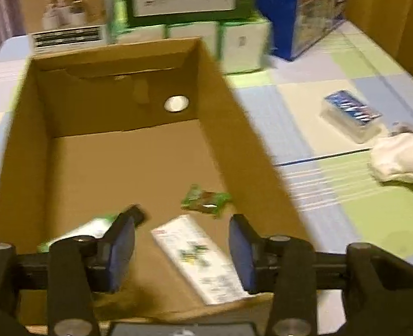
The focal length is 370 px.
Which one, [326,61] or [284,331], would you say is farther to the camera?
[326,61]

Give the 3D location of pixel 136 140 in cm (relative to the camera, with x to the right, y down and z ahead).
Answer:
(-9.3, -3.6, 48.8)

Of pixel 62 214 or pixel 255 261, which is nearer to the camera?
pixel 255 261

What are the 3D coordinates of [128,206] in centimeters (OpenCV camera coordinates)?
(-8.6, 4.4, 41.1)

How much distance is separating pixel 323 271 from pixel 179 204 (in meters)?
0.327

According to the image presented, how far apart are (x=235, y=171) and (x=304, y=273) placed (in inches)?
11.79

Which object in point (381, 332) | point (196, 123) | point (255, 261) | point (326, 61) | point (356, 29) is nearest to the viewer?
point (381, 332)

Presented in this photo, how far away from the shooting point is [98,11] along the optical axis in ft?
1.708

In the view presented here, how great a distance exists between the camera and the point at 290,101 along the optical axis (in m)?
0.568

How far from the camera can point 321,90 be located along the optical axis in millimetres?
594

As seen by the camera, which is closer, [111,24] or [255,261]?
[255,261]

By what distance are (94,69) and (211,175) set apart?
191mm

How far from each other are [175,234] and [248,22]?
36.9cm

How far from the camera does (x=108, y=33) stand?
1.812ft

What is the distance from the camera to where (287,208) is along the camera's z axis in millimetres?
265

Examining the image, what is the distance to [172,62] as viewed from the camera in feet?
1.455

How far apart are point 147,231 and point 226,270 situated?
10.1 centimetres

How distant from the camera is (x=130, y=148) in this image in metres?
0.477

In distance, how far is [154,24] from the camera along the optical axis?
0.528 metres

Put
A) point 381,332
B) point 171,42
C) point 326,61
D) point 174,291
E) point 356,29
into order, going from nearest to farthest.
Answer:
point 381,332 → point 174,291 → point 171,42 → point 326,61 → point 356,29

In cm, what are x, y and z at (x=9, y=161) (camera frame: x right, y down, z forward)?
(-16.8, -0.3, 28.8)

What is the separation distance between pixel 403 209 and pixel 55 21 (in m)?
0.562

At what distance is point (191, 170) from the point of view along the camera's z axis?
0.453 m
